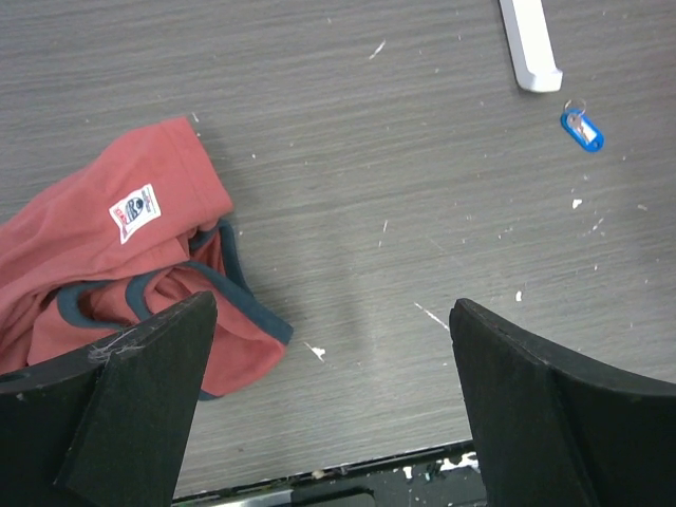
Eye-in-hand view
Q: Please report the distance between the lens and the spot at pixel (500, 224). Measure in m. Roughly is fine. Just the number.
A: 0.38
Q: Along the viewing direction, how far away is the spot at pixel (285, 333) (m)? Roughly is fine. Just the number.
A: 0.33
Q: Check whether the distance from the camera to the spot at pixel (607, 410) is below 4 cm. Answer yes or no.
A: No.
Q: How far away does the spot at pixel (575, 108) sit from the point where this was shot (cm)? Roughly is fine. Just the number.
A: 40
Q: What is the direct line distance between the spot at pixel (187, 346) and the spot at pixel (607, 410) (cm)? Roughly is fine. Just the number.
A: 11
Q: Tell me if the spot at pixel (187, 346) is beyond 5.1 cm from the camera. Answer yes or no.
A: Yes.
